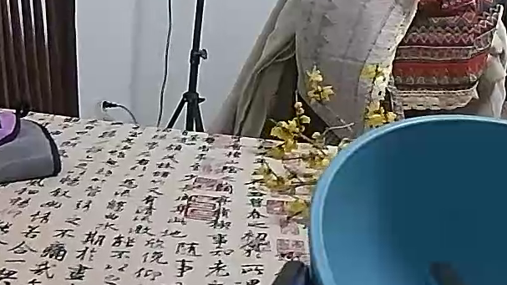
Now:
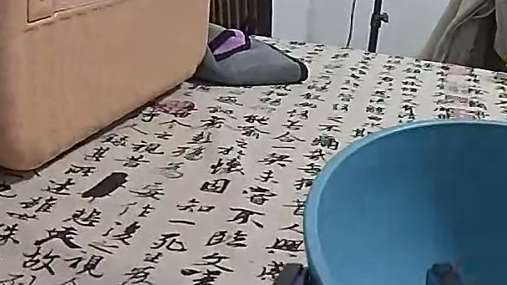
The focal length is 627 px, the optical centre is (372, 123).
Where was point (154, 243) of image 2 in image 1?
out of view
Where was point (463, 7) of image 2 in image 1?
[267, 49]
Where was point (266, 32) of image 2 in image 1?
[72, 87]
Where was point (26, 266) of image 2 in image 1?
out of view
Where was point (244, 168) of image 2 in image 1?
out of view
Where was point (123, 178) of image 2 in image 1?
out of view
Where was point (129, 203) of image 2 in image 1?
out of view
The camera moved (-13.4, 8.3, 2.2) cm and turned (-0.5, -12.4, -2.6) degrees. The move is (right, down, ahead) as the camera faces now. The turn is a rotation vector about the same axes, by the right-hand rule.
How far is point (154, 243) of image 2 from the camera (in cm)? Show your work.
Same point in image 1: out of view, so can't triangulate
Depth by eye ≈ 33.9 cm
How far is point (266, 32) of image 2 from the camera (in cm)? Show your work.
Same point in image 1: (72, 87)
Lens distortion: too large to triangulate
Depth by eye ≈ 131.6 cm
